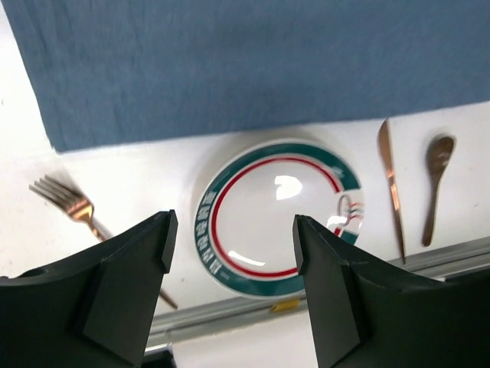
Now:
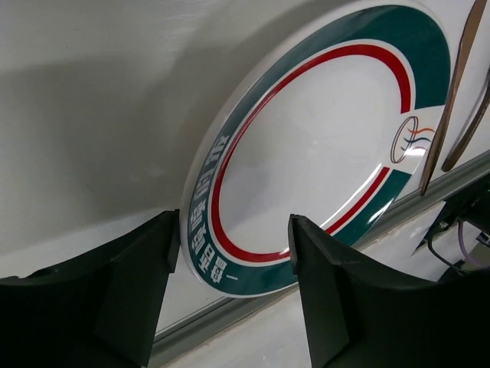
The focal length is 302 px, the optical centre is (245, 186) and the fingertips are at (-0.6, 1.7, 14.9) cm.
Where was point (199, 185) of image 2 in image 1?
[200, 211]
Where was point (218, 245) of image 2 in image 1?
[216, 251]
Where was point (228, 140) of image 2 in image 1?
[217, 194]
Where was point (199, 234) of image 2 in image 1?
[203, 240]
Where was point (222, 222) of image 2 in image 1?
[219, 238]
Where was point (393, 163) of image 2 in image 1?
[342, 226]
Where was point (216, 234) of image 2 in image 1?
[215, 244]
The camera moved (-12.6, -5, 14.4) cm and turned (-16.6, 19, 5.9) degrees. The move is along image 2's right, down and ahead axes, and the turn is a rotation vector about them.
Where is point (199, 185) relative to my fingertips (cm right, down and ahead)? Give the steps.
Same point in image 1: (200, 211)
Lens distortion: small
Corrected for the turn = (200, 211) rotated by (16.6, -19, -5.9) degrees = (84, 131)
Disparity in x = 84 - 199 = -115 px
Pixels from centre = 84 - 245 = -161 px
Depth = (focal length * move right - pixels from centre * move ahead) / disparity = (302 * (-12.6) - (-161) * 14.4) / (-115) = (-3805.2 - (-2318.4)) / (-115) = -1486.8 / (-115) = 12.9 cm
Right of the camera = (x - centre x) * depth / focal length = (199 - 245) * 12.9 / 302 = -2.0 cm
Down from the camera = (y - centre y) * depth / focal length = (185 - 186) * 12.9 / 302 = 0.0 cm
From the fingertips = (right, down, depth) - fingertips = (-2.0, 0.0, 12.9) - (-0.6, 1.7, 14.9) = (-1.4, -1.7, -2.0) cm
Would closing now pinch that exact spot? no
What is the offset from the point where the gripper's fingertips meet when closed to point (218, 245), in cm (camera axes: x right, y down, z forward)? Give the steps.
Same point in image 1: (216, 251)
Lens distortion: small
Corrected for the turn = (216, 251) rotated by (16.6, -19, -5.9) degrees = (112, 172)
Disparity in x = 112 - 218 = -106 px
Pixels from centre = 112 - 245 = -133 px
Depth = (focal length * move right - pixels from centre * move ahead) / disparity = (302 * (-12.6) - (-133) * 14.4) / (-106) = (-3805.2 - (-1915.2)) / (-106) = -1890 / (-106) = 17.8 cm
Right of the camera = (x - centre x) * depth / focal length = (218 - 245) * 17.8 / 302 = -1.6 cm
Down from the camera = (y - centre y) * depth / focal length = (245 - 186) * 17.8 / 302 = 3.5 cm
From the fingertips = (right, down, depth) - fingertips = (-1.6, 3.5, 17.8) - (-0.6, 1.7, 14.9) = (-1.0, 1.8, 2.9) cm
Would closing now pinch that exact spot? no
